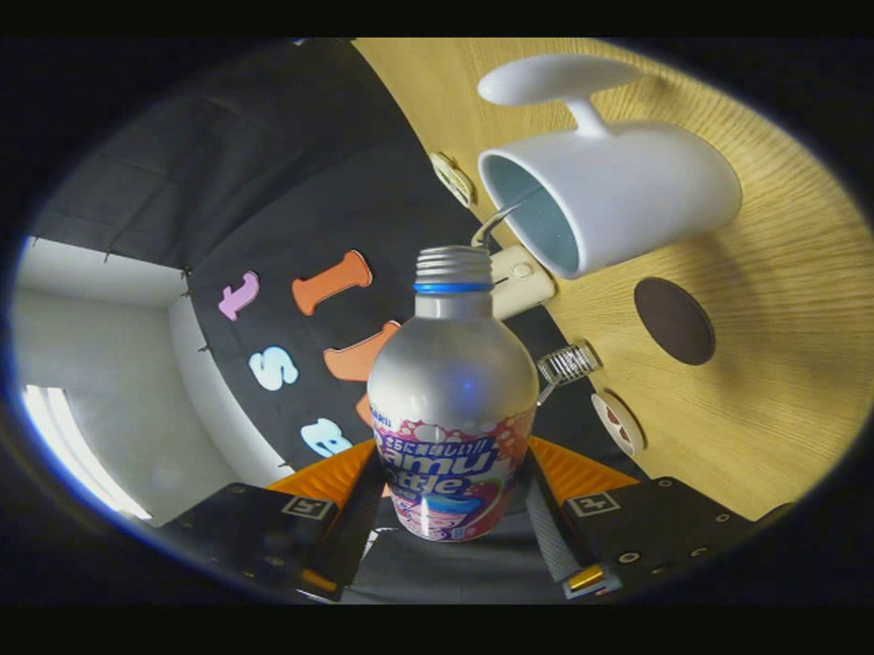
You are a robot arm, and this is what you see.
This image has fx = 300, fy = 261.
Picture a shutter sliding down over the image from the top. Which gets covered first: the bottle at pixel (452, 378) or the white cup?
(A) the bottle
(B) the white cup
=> (B)
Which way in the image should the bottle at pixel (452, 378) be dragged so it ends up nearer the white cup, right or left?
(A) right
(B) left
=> (A)
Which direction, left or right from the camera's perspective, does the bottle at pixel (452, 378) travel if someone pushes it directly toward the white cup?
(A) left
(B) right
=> (B)
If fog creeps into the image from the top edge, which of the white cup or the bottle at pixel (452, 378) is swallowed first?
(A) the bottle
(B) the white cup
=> (B)
